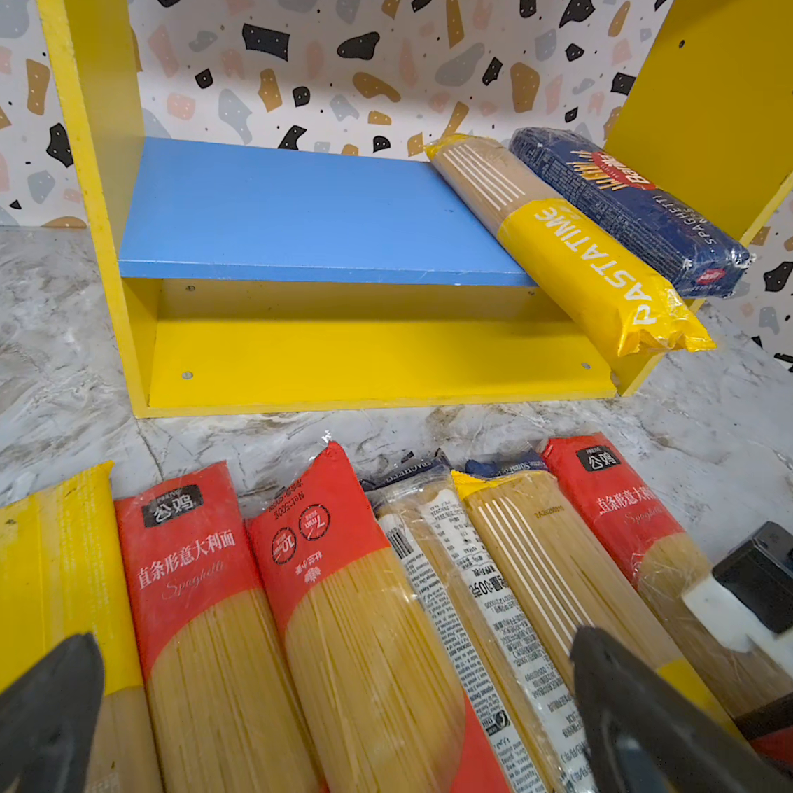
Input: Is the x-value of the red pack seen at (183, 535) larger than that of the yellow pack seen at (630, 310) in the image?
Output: No
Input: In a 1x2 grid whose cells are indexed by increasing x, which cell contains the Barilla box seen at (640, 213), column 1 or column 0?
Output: Column 1
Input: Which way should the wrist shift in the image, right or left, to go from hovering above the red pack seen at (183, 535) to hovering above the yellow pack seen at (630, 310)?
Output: Right
